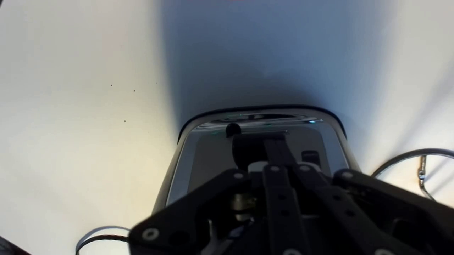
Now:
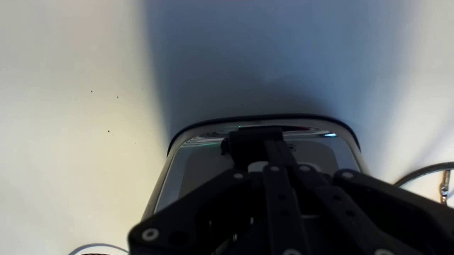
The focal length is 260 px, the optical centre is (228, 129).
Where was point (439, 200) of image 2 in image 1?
[418, 184]
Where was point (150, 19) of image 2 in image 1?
[165, 22]
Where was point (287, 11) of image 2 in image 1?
[283, 16]
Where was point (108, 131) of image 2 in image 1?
[125, 121]
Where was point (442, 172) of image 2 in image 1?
[419, 157]
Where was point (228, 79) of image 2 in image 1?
[231, 74]
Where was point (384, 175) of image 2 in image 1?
[367, 161]
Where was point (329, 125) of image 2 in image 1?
[319, 114]
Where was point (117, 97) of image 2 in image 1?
[134, 90]
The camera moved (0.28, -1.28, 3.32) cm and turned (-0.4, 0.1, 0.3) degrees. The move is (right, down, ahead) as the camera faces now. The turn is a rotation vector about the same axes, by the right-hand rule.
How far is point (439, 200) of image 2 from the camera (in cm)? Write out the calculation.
Match in image 1: (418, 184)
Lens distortion: small
With the camera's turn undone = (418, 184) rotated by (0.4, -0.1, -0.3) degrees = (417, 181)
Parallax in x = 417 − 439 = -22 px
Pixels from centre = 417 − 228 = 189 px
Depth = (focal length × move right − pixels from centre × move ahead) / parallax = (260 × 0.28 − 189 × 3.32) / (-22) = (72.8 − 627.48) / (-22) = -554.68 / (-22) = 25.2 cm
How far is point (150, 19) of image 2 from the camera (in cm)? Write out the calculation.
Match in image 1: (165, 22)
Lens distortion: small
With the camera's turn undone = (165, 22) rotated by (0.4, -0.1, -0.3) degrees = (164, 20)
Parallax in x = 164 − 150 = 14 px
Pixels from centre = 164 − 228 = -64 px
Depth = (focal length × move right − pixels from centre × move ahead) / parallax = (260 × 0.28 − (-64) × 3.32) / 14 = (72.8 − (-212.48)) / 14 = 285.28 / 14 = 20.4 cm
